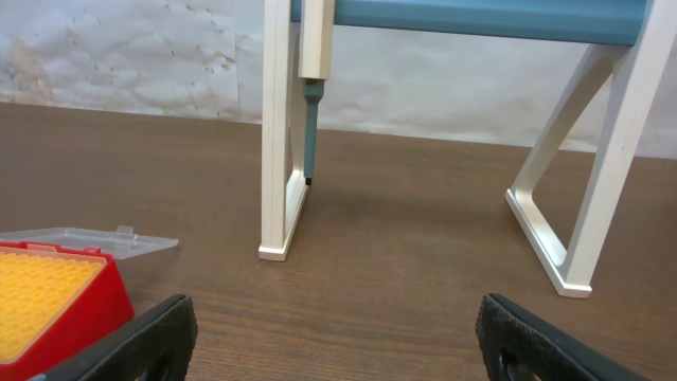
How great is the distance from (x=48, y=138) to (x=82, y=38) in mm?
181

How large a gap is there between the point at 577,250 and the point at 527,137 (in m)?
0.349

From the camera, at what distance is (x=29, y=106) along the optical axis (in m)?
0.630

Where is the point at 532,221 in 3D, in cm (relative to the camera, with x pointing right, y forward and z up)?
(21.9, 39.2, -3.5)

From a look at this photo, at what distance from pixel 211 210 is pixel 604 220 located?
38.2cm

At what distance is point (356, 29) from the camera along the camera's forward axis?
535mm

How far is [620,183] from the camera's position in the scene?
0.872ft

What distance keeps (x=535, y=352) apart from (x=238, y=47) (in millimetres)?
591

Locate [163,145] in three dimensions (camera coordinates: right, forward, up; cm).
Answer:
(-26.9, 53.0, 6.9)

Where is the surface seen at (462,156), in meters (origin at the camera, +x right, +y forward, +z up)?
(0.198, 0.556, 0.055)

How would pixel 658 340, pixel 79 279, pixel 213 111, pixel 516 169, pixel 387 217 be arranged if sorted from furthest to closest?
1. pixel 213 111
2. pixel 516 169
3. pixel 387 217
4. pixel 658 340
5. pixel 79 279

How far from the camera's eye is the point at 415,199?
1.450ft

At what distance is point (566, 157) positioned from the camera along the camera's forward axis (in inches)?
22.61

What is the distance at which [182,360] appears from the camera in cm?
9.2

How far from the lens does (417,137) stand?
607 mm

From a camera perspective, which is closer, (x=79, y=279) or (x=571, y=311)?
(x=79, y=279)

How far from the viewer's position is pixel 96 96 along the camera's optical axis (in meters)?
0.623

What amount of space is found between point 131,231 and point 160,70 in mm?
353

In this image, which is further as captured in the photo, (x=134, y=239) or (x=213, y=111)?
(x=213, y=111)

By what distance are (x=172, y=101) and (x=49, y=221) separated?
315 millimetres

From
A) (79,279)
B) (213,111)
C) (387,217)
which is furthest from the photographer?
(213,111)

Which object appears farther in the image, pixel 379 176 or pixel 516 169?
pixel 516 169

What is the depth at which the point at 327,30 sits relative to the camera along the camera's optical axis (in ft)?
0.873
